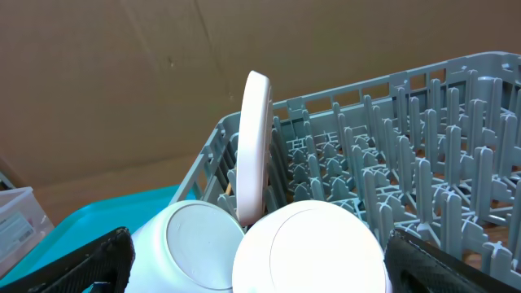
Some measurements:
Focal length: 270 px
how much do we shift the wrist sideways to center the fingers on the grey dish rack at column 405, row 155
I need it in cm.

16.9 centimetres to the right

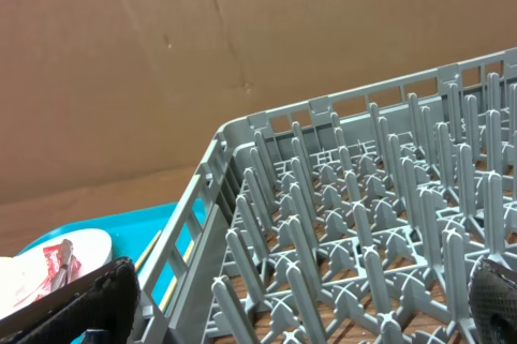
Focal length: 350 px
how much do we shift the wrist sideways to center the fingers on the grey dish rack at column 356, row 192
I need it in cm.

5.8 centimetres to the right

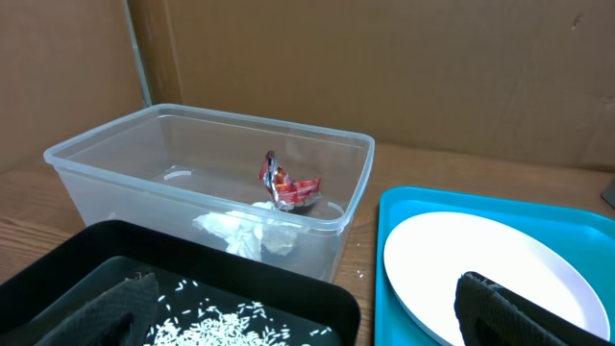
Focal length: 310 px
how much do we shift the wrist sideways to center the fingers on the teal tray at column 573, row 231
I need it in cm.

33.5 centimetres to the right

